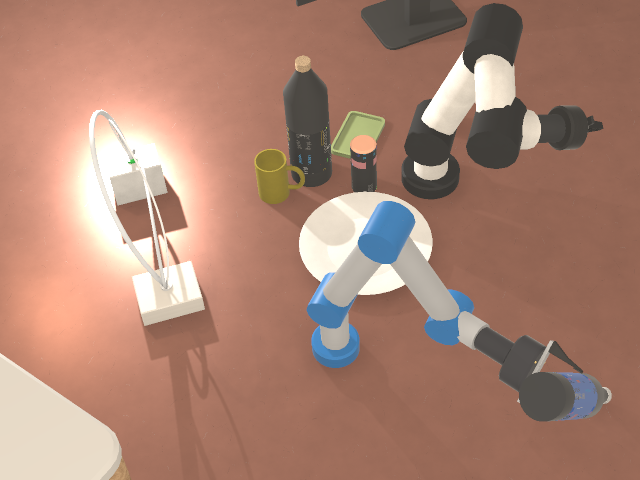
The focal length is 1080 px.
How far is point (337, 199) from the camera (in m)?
2.226
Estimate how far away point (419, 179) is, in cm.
223.1
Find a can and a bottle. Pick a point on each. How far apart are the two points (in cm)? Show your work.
Can: pixel (363, 164), depth ≈ 217.8 cm
Bottle: pixel (562, 396), depth ≈ 164.4 cm
Offset across the image ≈ 48.1 cm
Depth offset = 217.8 - 164.4 = 53.4 cm
Distance = √(offset across the image² + depth offset²) = √(48.1² + 53.4²) = 71.9 cm
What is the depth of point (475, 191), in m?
2.249
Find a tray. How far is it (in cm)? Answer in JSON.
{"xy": [354, 128], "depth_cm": 238.1}
